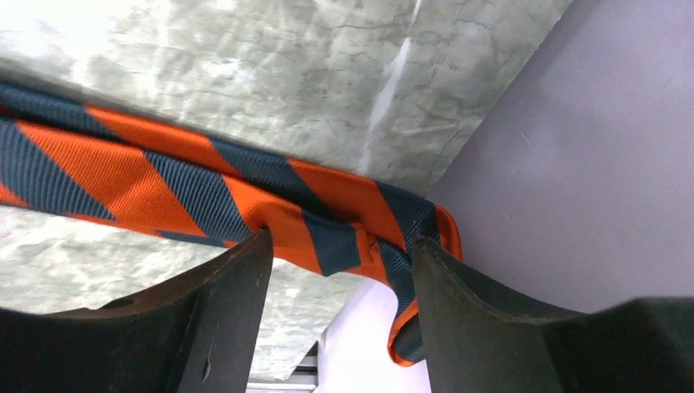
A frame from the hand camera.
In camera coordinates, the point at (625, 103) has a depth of 9.7 cm.
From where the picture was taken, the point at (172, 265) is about 17.7 cm away.
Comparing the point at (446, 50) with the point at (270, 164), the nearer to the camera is the point at (446, 50).
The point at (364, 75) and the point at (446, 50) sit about 2.6 cm from each other.
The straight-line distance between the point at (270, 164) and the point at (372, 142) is 3.8 cm.
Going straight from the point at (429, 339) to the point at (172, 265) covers 13.1 cm.
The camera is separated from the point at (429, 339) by 11.4 cm.
